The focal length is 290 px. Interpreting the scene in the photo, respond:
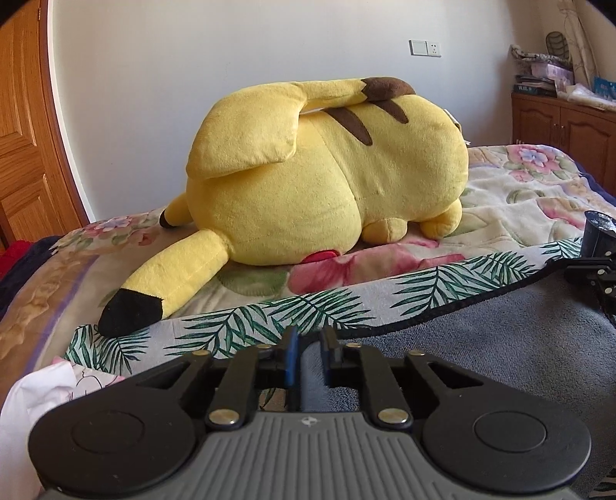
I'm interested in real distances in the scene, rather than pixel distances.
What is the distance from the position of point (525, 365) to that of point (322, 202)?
0.240 metres

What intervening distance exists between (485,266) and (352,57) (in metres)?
1.190

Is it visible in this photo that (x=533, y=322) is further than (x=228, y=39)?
No

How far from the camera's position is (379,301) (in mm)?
232

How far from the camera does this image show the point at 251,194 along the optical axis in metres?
0.276

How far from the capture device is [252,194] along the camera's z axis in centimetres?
27.6

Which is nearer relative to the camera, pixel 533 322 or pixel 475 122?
pixel 533 322

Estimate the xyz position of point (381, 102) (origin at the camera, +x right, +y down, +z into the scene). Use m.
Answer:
(0.087, -0.202, 0.304)

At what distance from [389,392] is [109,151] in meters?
1.541

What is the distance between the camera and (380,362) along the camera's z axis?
8.8cm

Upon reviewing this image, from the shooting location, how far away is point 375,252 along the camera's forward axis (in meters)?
0.319

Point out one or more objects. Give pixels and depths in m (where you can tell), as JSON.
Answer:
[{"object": "big yellow plush toy", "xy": [327, 173], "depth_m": 0.295}, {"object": "wooden door", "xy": [22, 134]}, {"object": "wooden cabinet", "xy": [558, 123]}, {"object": "towel", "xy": [481, 331], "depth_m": 0.177}, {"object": "floral blanket", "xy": [519, 200], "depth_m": 0.409}]

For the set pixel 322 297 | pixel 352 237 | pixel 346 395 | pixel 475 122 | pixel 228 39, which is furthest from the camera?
pixel 475 122

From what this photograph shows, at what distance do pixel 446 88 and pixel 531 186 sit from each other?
0.975 meters

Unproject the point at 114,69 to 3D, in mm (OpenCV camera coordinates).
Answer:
(-914, -922, 848)

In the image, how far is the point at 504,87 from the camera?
105.6 centimetres

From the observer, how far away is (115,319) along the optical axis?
0.219 metres

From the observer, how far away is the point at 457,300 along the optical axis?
0.212 meters
